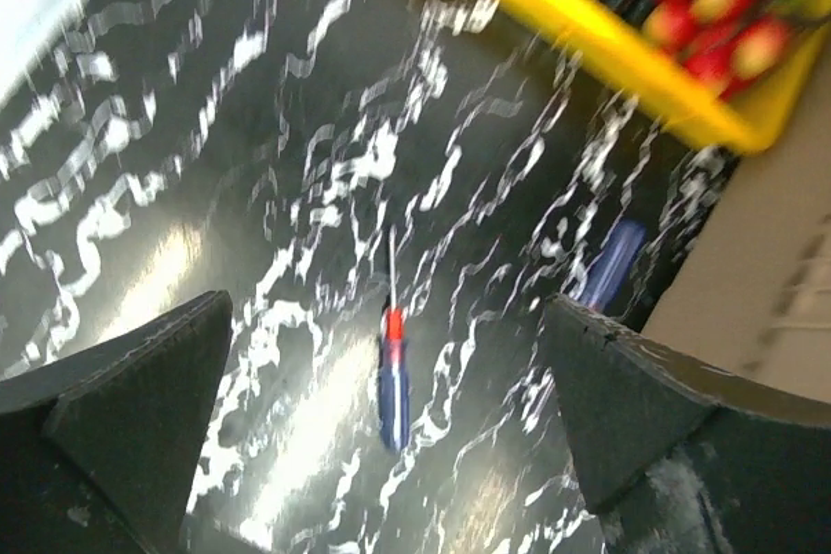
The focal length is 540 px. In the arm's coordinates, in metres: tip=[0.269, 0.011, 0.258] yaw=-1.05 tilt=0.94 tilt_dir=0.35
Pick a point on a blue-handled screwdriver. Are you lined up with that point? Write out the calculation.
Blue-handled screwdriver: pixel (393, 396)
Going straight down, the gripper lands at: (307, 275)
Gap right in the picture ≈ 0.064 m
Gap up in the picture ≈ -0.087 m
Picture right, in the arm's axes = (cos(yaw), sin(yaw)) = (cos(-1.05), sin(-1.05)) = (0.498, -0.867)
Picture up, in the arm's axes = (-sin(yaw), cos(yaw)) = (0.867, 0.498)
Move = gap right × picture right + gap up × picture up = 0.064 × (0.498, -0.867) + (-0.087) × (0.867, 0.498) = (-0.044, -0.099) m
Target = tip + move = (0.269, 0.011) + (-0.044, -0.099) = (0.225, -0.088) m
Length of the move = √((-0.044)² + (-0.099)²) = 0.108 m
Lined up (within 0.02 m)? 0.108 ≥ 0.02, so no
